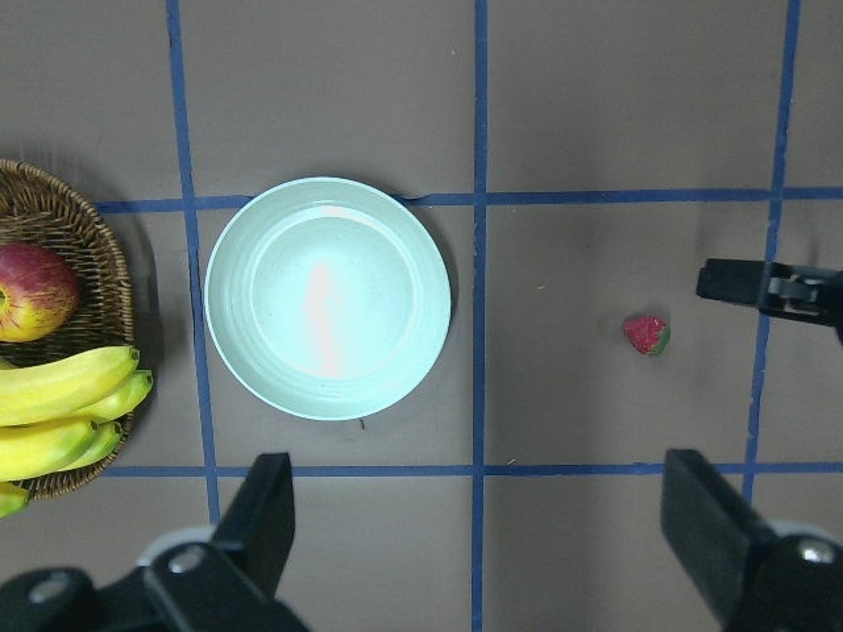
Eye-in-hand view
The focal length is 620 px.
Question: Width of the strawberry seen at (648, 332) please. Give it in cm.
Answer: I'd say 3.3 centimeters.

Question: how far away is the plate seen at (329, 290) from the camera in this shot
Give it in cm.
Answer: Close to 51.0 centimeters.

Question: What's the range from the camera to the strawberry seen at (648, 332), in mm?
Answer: Looks like 491 millimeters.

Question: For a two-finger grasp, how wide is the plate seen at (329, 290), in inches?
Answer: Roughly 7.8 inches.

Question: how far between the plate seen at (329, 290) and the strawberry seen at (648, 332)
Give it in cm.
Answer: Somewhere around 26.0 centimeters.

